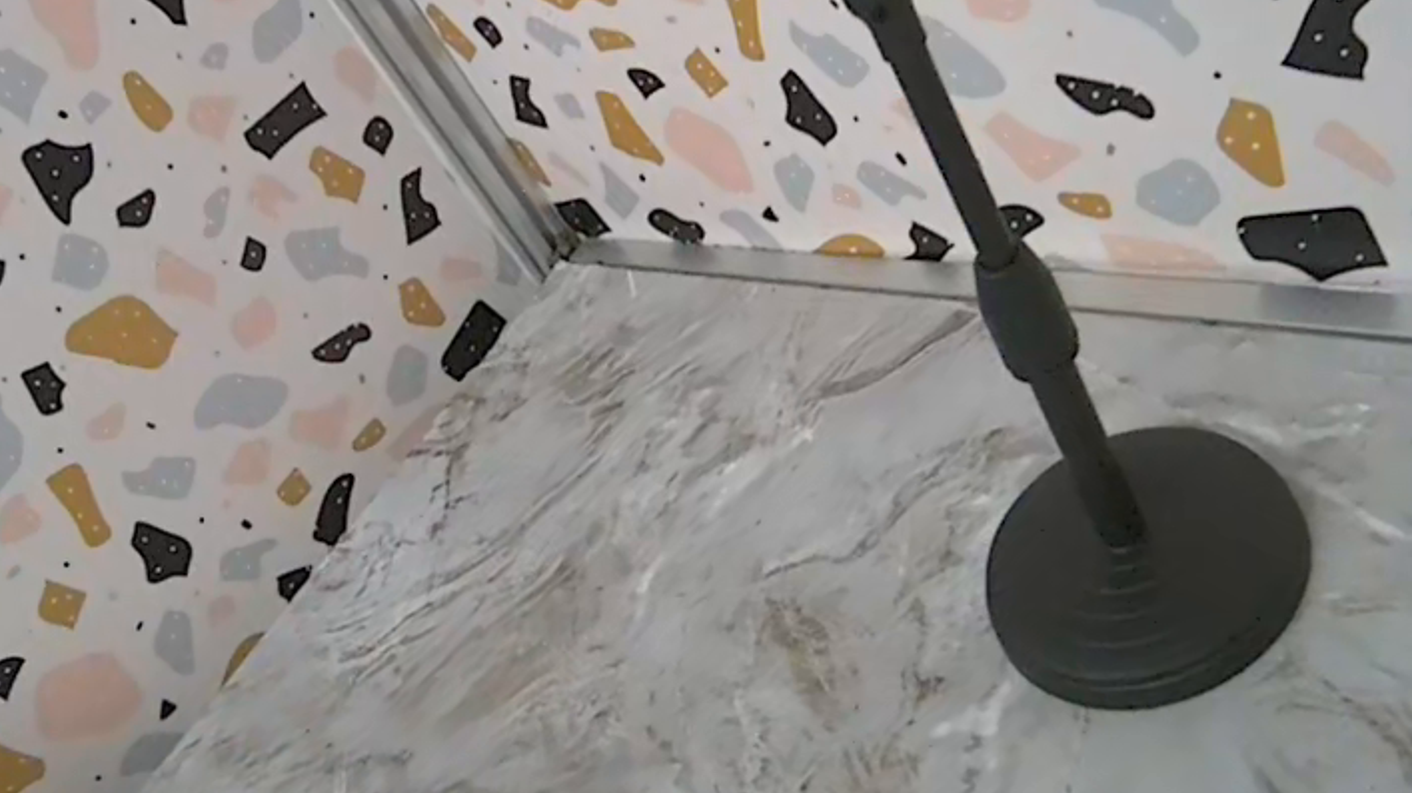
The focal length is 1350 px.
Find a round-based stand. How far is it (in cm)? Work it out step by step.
Pixel: (1147, 622)
Edges: (995, 631), (1299, 506)
Size in the image = √((1299 - 995)² + (631 - 506)²) = 329 px
Actual size ≈ 11.3 cm
Depth = focal length · actual size / size in the image = 1350 · 11.3 / 329 = 46.4 cm
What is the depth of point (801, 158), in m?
0.733
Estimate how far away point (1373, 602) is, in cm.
45.1
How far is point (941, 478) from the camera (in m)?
0.597
